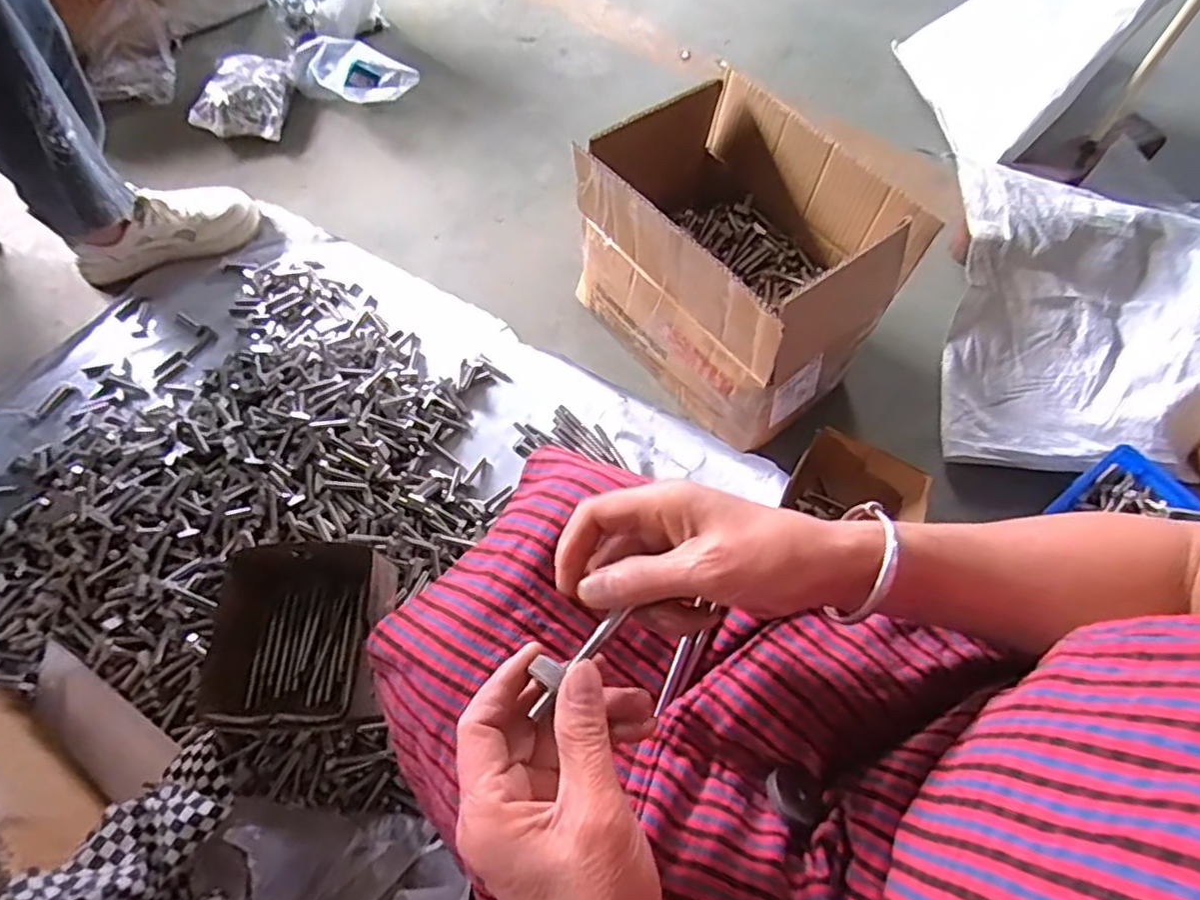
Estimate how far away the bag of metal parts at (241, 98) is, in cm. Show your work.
Edges: (189, 108), (290, 108)
True size ~ 17.4 cm
Size in the image = 290 - 189 = 101 px
Focal length ~ 630 px
Depth = focal length * true size / size in the image = 630 * 17.4 / 101 = 108.5 cm
